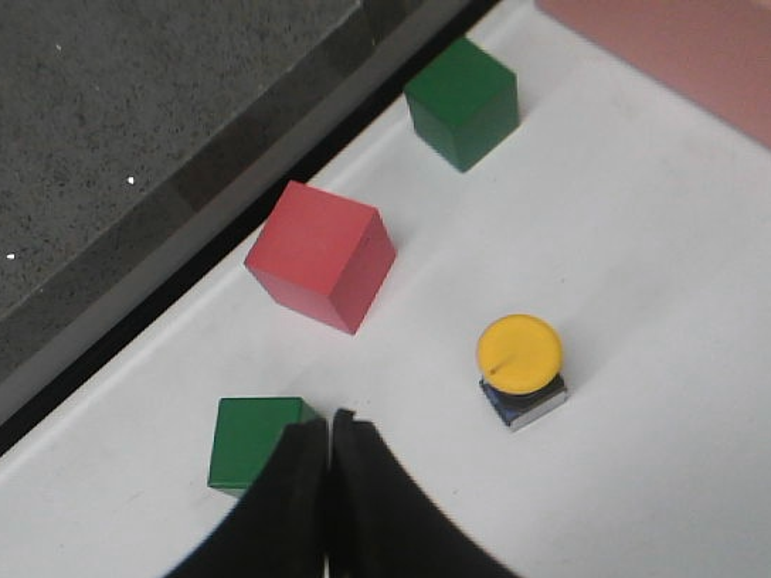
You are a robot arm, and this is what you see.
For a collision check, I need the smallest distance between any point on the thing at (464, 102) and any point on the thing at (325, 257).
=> 0.065 meters
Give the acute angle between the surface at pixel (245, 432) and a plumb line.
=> 89°
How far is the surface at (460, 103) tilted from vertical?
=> 87°
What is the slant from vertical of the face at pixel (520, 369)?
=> 84°
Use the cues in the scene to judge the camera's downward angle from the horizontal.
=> 62°
